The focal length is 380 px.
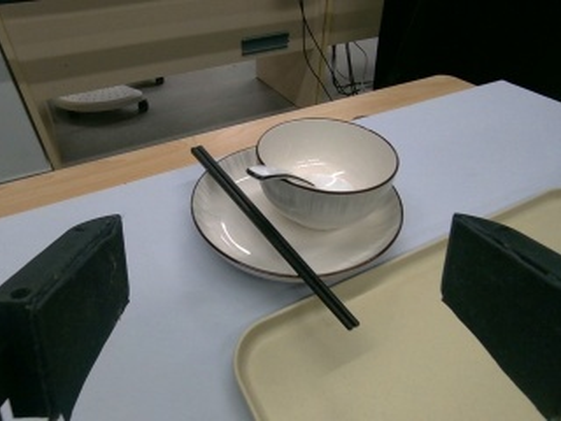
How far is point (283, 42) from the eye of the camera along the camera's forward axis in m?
1.53

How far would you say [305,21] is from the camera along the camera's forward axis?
152.2 cm

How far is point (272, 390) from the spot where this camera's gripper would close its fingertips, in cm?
15.8

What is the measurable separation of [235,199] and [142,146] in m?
1.37

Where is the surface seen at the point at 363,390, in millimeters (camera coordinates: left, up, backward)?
(-50, -110, -238)

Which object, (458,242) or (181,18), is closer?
(458,242)

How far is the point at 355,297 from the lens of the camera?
0.29 metres

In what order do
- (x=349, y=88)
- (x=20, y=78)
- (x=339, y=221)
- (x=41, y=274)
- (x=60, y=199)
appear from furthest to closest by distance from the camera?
(x=349, y=88) > (x=20, y=78) > (x=60, y=199) > (x=339, y=221) > (x=41, y=274)

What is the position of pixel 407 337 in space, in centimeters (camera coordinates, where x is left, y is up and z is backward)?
(-8.6, -8.7, -26.8)

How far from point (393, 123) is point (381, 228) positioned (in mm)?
230

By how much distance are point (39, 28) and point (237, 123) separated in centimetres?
84.4

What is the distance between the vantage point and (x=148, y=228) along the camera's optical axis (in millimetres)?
342

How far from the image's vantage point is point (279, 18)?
4.795ft

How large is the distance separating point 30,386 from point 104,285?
0.080ft

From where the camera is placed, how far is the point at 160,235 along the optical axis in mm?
336

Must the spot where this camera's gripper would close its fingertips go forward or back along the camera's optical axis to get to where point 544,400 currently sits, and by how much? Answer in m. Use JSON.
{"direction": "back", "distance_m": 0.040}

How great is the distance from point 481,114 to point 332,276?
0.39 m

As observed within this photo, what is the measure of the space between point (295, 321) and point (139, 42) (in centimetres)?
126.1

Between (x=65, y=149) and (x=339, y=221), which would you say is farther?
(x=65, y=149)

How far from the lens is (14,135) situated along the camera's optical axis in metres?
1.16

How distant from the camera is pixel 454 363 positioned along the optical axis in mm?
255

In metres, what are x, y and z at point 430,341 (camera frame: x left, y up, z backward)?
(-0.101, -0.089, -0.267)

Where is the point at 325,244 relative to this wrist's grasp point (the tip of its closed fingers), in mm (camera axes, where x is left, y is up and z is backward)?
(-38, -21, -211)

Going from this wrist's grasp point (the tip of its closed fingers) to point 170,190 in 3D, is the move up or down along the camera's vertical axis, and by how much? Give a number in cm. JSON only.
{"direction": "up", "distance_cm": 2.8}

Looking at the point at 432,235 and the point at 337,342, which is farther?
the point at 432,235

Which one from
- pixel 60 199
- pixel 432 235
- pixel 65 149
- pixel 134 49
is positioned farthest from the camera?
pixel 65 149

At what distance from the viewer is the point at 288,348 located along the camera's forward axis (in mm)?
256
